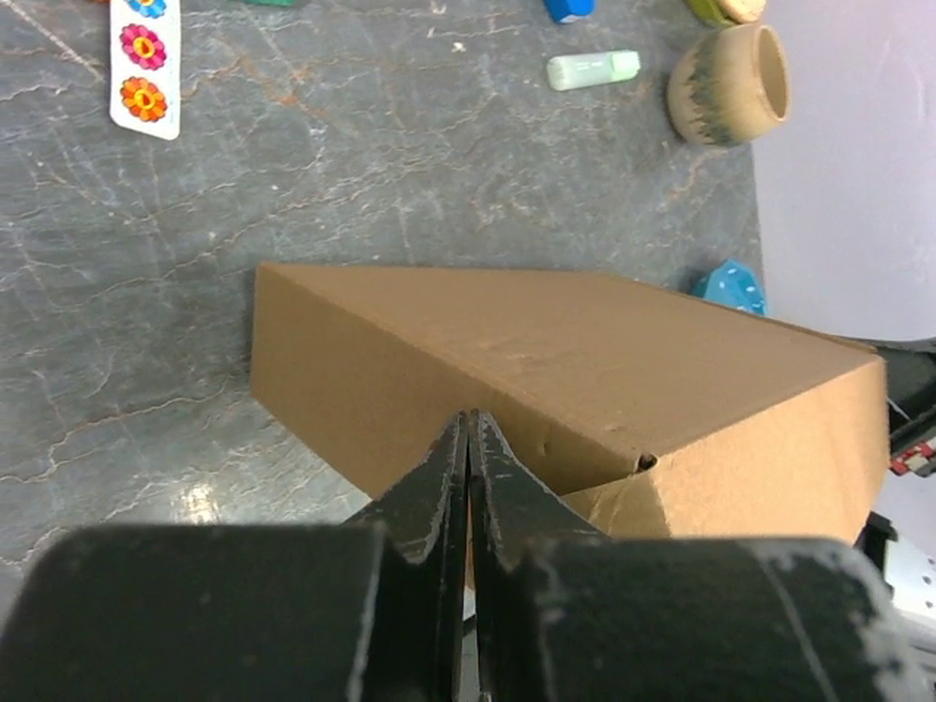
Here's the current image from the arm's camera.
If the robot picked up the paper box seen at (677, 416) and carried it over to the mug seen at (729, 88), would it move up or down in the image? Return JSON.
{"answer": "up"}
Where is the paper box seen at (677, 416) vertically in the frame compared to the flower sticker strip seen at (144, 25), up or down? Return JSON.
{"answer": "down"}
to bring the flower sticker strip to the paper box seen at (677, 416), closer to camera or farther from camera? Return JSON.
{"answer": "closer"}
